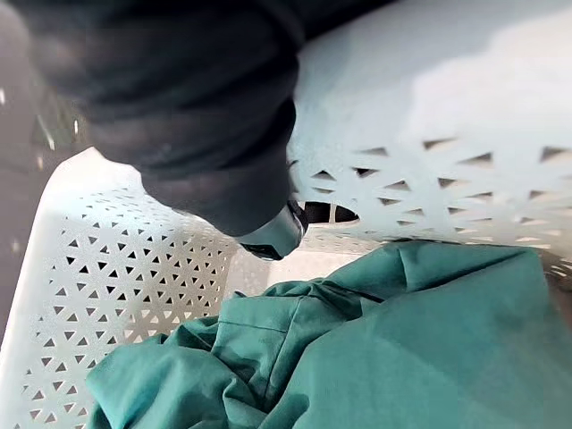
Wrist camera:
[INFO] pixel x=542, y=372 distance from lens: 2.9 in
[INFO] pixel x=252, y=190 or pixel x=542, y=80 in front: pixel x=542, y=80
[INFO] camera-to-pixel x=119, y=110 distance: 2.0 in
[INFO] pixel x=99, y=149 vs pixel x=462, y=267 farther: pixel x=462, y=267
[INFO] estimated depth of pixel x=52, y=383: 6.4 in
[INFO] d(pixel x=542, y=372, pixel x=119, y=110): 4.8 in
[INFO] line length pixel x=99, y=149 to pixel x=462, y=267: 4.8 in
